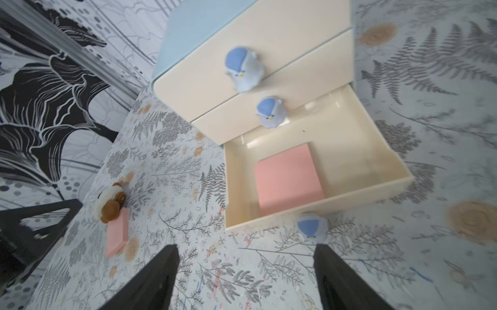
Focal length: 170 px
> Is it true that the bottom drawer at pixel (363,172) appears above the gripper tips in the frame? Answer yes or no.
yes
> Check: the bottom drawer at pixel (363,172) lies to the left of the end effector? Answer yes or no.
no
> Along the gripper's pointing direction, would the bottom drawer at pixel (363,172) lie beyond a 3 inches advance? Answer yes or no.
yes
